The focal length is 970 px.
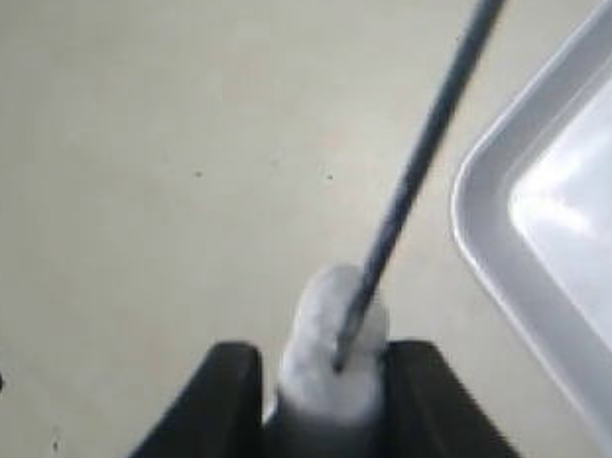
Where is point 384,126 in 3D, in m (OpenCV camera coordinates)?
(0.031, -0.041, 0.384)

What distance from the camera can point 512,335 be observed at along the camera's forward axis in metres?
0.32

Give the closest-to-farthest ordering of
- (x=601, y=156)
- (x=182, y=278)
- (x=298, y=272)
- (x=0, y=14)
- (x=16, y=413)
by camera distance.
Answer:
(x=601, y=156), (x=298, y=272), (x=182, y=278), (x=16, y=413), (x=0, y=14)

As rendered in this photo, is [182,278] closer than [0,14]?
Yes

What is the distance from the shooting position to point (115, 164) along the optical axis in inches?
20.43

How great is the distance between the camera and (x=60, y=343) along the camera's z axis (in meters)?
0.52

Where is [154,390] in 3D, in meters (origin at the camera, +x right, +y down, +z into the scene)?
(-0.070, 0.074, 0.457)

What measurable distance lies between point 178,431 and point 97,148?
457 mm

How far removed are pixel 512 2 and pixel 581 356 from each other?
0.13 metres

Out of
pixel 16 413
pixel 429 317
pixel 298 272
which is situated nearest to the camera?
pixel 429 317

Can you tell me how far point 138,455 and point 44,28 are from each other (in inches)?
22.07

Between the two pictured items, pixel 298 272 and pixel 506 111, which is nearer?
pixel 506 111

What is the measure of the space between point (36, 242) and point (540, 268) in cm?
33.5

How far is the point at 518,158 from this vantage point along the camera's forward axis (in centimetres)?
33.1

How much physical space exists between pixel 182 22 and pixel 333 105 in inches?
5.20

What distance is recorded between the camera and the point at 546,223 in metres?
0.32

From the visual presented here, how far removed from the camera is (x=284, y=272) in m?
0.41

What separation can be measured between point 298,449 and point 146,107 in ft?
1.38

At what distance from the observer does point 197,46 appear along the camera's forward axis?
486 mm

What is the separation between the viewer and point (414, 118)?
0.37 m

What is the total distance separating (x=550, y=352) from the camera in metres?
0.30

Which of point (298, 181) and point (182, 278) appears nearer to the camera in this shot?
point (298, 181)

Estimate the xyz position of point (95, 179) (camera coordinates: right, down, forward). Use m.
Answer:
(-0.114, -0.027, 0.530)
